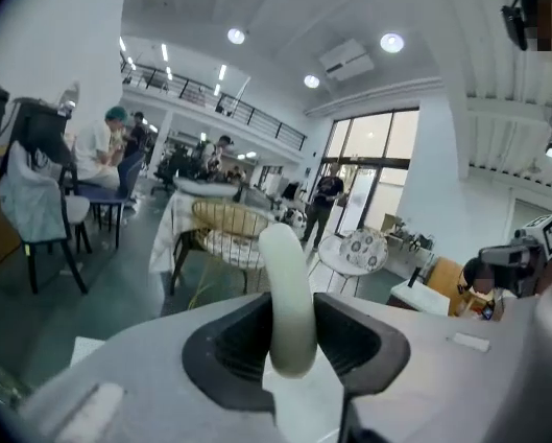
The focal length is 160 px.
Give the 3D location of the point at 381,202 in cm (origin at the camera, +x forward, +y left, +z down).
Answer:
(378.7, -289.9, -52.8)

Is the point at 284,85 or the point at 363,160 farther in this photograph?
the point at 284,85

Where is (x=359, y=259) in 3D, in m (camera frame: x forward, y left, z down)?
(1.165, -0.674, 0.317)

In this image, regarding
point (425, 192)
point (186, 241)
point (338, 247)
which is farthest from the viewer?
point (425, 192)

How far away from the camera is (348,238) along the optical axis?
1.337 m

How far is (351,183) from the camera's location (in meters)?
4.707

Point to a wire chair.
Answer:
(229,231)

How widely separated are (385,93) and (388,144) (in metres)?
1.584

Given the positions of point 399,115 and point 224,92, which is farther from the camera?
point 224,92

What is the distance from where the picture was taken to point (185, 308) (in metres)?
0.853

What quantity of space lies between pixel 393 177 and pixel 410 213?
1.319 m

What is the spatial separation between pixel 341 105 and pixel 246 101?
345.8 centimetres

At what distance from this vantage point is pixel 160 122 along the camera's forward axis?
4147mm

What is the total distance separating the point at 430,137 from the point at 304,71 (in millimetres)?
4989

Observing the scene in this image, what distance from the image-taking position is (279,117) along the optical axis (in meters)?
5.609

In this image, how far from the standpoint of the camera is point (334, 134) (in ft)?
18.208

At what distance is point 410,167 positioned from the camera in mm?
2817

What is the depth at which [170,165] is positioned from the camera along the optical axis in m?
2.988
